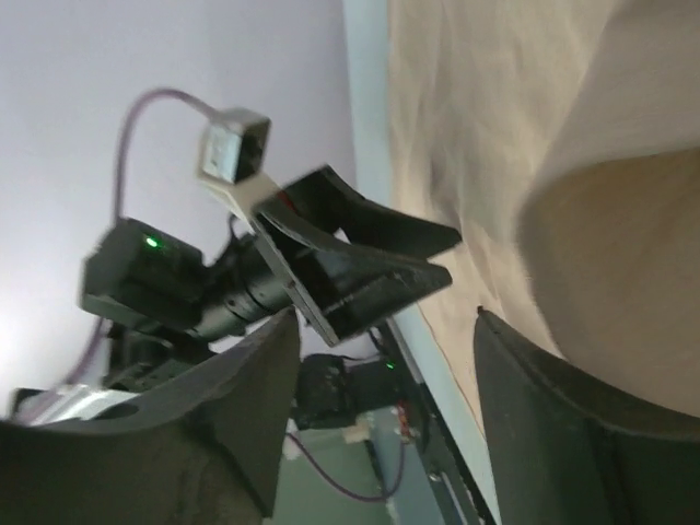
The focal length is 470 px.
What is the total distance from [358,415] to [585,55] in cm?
50.6

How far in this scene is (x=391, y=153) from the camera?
50.9 centimetres

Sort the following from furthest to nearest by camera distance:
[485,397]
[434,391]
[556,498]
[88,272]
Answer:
[434,391]
[88,272]
[485,397]
[556,498]

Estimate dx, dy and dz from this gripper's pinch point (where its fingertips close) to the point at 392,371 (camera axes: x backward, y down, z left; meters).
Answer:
(-0.461, 0.124, -0.044)

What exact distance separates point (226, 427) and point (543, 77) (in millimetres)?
203

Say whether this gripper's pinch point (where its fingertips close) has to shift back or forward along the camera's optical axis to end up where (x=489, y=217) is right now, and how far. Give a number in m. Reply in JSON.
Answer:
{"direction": "forward", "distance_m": 0.140}

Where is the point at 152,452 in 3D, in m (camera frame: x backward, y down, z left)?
(-0.057, 0.022, 0.023)

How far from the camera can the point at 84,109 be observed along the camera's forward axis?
684 millimetres

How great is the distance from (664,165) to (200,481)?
6.34 inches

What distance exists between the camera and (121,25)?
642mm

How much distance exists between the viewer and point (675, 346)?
0.157 m

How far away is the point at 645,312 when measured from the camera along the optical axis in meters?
0.168

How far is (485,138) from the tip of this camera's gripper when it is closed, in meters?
0.174

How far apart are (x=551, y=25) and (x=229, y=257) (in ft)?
0.814

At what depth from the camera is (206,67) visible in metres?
0.685

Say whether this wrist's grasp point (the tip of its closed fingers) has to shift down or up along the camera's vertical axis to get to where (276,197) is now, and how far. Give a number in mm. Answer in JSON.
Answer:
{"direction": "up", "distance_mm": 57}

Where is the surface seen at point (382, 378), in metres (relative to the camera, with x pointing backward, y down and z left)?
(-0.607, 0.150, -0.043)

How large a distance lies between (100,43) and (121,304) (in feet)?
1.621

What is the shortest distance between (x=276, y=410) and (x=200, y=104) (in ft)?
2.228

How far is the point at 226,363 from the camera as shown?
0.100m

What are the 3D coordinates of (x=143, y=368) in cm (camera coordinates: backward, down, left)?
(-37.3, 8.1, 15.6)

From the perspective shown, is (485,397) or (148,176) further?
(148,176)

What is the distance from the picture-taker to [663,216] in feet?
0.499

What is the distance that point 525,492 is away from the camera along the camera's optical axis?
0.088 m

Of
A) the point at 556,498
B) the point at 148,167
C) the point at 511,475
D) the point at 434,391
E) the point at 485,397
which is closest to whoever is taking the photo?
the point at 556,498

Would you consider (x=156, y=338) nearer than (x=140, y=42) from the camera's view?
Yes
